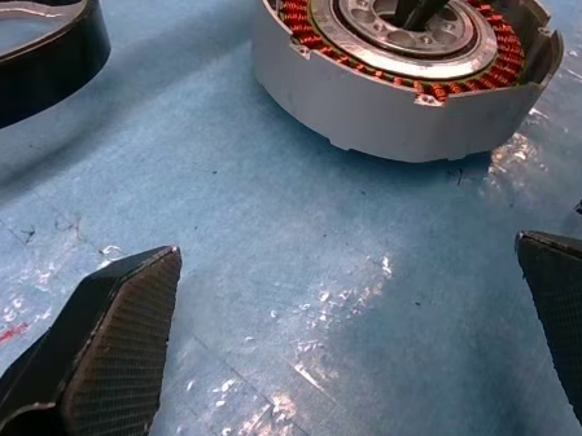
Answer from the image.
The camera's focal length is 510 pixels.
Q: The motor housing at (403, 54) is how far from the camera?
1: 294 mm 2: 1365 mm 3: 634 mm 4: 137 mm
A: 4: 137 mm
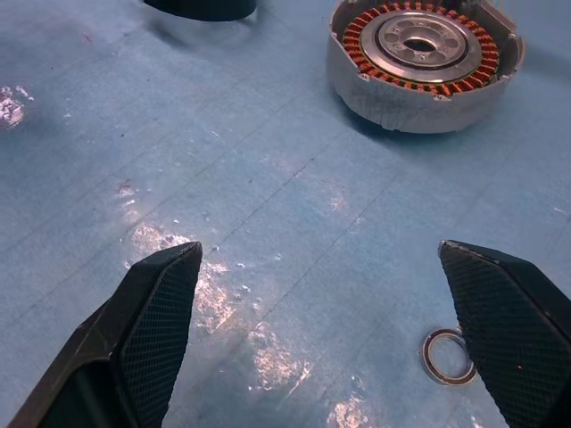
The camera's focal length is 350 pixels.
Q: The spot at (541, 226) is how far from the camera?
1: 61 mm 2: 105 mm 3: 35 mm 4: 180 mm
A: 4: 180 mm
